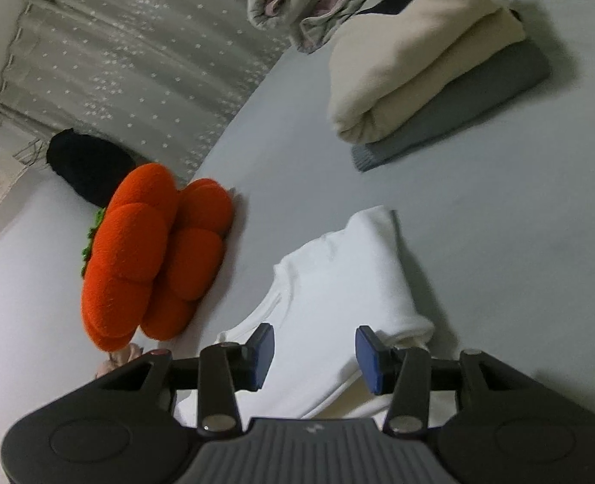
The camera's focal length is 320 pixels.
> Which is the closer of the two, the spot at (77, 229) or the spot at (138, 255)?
The spot at (138, 255).
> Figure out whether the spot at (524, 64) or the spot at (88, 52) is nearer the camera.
The spot at (524, 64).
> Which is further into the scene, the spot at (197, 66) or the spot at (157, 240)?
The spot at (197, 66).
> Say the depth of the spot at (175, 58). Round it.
~1.6 m.
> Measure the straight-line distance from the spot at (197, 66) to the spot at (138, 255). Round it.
~1.7 m.
